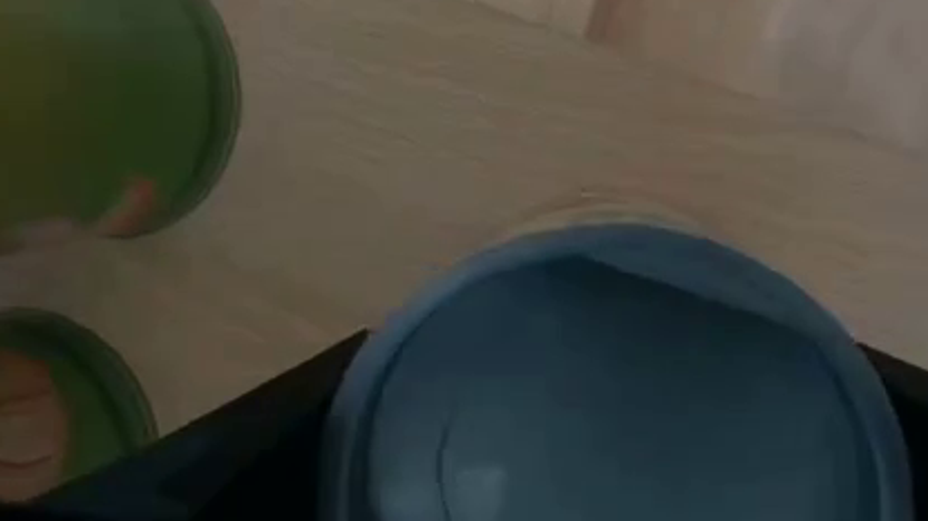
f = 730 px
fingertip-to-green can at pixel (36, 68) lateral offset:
8.7 centimetres to the left.
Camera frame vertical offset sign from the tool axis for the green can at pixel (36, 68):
Up.
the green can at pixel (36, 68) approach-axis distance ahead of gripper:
1.3 centimetres.
